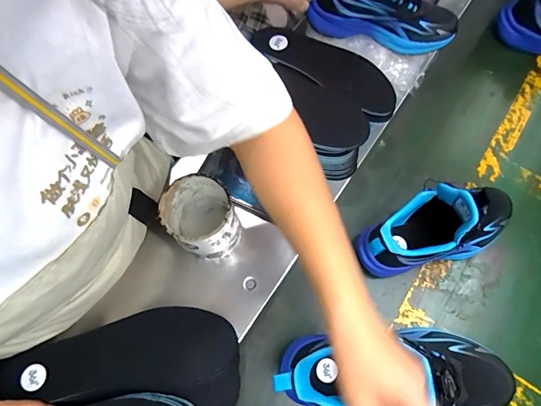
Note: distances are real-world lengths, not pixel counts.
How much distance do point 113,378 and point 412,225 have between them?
0.431m

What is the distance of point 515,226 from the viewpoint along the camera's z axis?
21.51 inches

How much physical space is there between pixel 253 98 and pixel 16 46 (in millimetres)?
161

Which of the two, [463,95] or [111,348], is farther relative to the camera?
[463,95]

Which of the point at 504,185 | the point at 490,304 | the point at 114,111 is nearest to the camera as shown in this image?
the point at 114,111

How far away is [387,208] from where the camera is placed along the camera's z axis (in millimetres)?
570

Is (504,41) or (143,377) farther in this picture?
(504,41)

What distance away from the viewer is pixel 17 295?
0.793 ft

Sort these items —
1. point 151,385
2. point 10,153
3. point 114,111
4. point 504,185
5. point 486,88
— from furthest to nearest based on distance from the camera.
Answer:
1. point 486,88
2. point 504,185
3. point 151,385
4. point 114,111
5. point 10,153

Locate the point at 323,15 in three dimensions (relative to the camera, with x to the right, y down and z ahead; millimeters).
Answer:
(84, -293, 572)

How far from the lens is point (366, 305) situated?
29.3 cm

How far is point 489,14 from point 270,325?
27.46 inches

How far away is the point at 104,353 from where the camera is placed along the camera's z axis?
447 mm

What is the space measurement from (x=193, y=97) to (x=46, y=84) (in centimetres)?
9.3

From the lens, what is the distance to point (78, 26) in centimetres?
19.1

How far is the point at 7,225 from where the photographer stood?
0.213 metres

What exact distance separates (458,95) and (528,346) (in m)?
0.411

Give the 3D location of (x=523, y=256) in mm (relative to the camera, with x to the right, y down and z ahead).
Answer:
(376, 79, 530)

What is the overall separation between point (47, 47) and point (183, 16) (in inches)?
3.40

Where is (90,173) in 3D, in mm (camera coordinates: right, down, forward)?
(-119, -20, 251)

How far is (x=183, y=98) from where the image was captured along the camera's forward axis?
10.34 inches

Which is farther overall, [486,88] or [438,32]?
[486,88]

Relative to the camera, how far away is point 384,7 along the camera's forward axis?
52.9 centimetres
